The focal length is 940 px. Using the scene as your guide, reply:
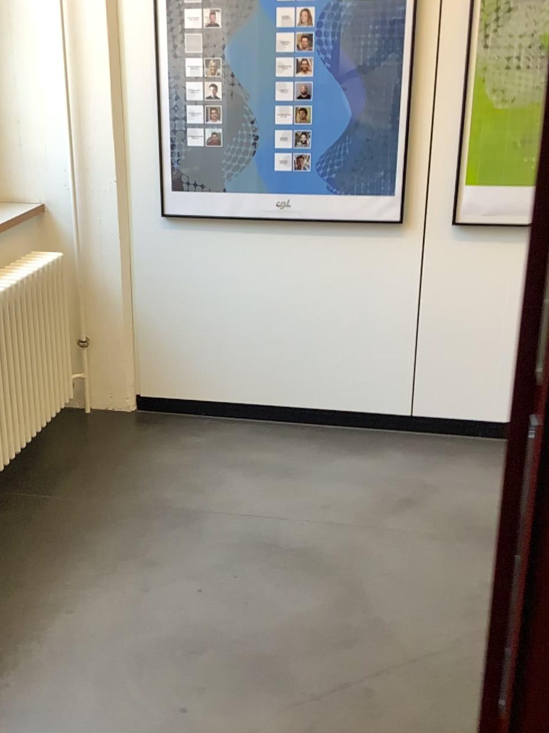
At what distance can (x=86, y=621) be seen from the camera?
2554 mm

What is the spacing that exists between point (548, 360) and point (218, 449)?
2831 millimetres

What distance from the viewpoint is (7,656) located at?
2393 mm

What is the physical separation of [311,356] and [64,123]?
1311 millimetres

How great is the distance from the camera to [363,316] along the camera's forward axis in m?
3.63

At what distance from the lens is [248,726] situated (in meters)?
2.19

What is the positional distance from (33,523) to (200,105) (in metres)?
1.61

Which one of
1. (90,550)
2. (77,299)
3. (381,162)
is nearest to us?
(90,550)

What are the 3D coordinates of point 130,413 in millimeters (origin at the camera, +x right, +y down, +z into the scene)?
(-600, 197, 3870)

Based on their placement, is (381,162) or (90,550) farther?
(381,162)

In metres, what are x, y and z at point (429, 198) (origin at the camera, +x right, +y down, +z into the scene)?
(0.56, -0.61, 3.43)

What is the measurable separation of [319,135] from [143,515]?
1.49 m

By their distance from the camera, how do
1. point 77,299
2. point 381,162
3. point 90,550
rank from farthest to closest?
1. point 77,299
2. point 381,162
3. point 90,550

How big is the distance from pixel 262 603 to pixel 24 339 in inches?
50.8

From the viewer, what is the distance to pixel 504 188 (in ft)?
11.1

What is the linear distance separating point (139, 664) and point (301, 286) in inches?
66.8

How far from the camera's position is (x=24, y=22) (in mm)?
3410

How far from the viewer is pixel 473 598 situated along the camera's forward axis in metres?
2.72

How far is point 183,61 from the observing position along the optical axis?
3377 mm

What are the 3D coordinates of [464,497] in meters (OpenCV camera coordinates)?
(0.66, 0.45, 3.29)

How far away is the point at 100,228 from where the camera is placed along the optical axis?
144 inches
